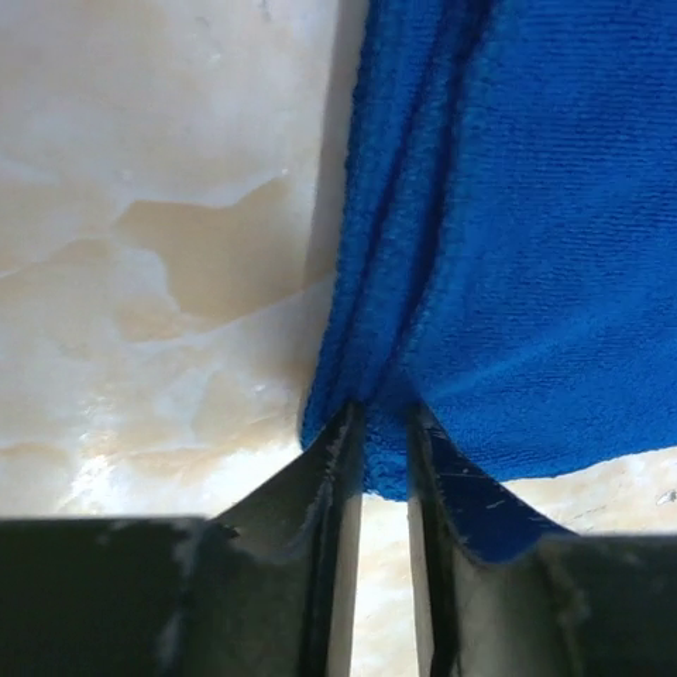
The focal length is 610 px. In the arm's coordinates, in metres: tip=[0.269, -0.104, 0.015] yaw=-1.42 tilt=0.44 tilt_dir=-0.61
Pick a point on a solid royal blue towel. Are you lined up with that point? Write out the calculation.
Solid royal blue towel: pixel (656, 239)
Where the gripper would land: (382, 417)
Offset right in the picture ≈ 0.068 m
Offset up in the picture ≈ 0.039 m
Picture right, in the arm's axes = (cos(yaw), sin(yaw)) = (cos(-1.42), sin(-1.42)) = (0.150, -0.989)
Picture up, in the arm's axes = (-sin(yaw), cos(yaw)) = (0.989, 0.150)
Move = offset right × picture right + offset up × picture up = 0.068 × (0.150, -0.989) + 0.039 × (0.989, 0.150) = (0.049, -0.061) m
Target = tip + move = (0.269, -0.104) + (0.049, -0.061) = (0.318, -0.165) m
Length of the move = √(0.049² + (-0.061)²) = 0.078 m
Lined up (within 0.02 m)? 0.078 ≥ 0.02, so no
